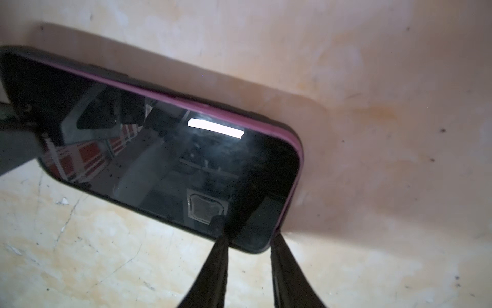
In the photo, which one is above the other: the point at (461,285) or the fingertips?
the fingertips
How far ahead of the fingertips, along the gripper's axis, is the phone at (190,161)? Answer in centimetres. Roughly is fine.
approximately 1 centimetre
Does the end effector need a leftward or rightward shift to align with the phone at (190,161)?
left
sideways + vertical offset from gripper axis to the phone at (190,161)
2.7 cm to the left, then 4.5 cm up
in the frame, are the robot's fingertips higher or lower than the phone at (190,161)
lower
